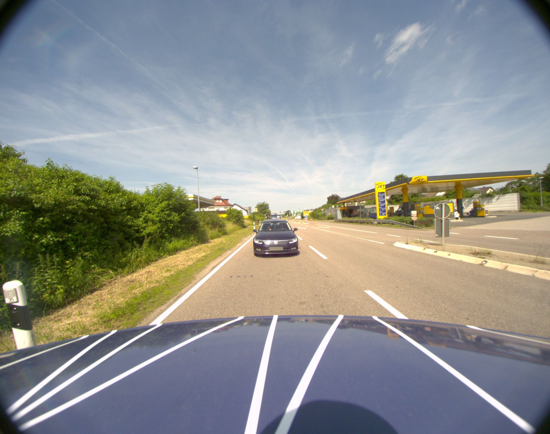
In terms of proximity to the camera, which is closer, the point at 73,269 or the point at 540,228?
the point at 73,269

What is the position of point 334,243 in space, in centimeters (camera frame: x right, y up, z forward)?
(348, -144, 1160)

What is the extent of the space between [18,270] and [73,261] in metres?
1.17

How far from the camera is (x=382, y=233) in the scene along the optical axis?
1624 cm

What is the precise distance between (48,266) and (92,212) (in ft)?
6.28

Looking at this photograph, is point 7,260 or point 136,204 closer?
point 7,260

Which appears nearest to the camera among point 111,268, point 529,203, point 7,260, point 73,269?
point 7,260

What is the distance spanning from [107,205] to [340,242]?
11375mm

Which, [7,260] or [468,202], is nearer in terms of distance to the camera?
[7,260]

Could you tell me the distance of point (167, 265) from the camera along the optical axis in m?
7.73

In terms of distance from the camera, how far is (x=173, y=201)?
11169 millimetres

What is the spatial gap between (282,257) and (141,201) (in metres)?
8.37

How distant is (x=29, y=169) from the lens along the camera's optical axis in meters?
6.63

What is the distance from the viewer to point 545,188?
3996 centimetres

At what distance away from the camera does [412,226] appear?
17.8m

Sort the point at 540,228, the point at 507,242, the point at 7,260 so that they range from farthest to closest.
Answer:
the point at 540,228 > the point at 507,242 > the point at 7,260

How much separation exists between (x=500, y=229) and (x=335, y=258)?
16782 mm

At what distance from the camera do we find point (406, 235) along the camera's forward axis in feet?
45.2

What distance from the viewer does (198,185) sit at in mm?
26197

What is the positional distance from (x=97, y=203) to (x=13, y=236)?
2619 millimetres

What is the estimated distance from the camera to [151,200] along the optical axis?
434 inches

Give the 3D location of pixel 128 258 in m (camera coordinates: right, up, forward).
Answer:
(-5.42, -1.46, 7.07)

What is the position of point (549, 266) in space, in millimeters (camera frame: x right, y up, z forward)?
(6956, -1212, 4910)
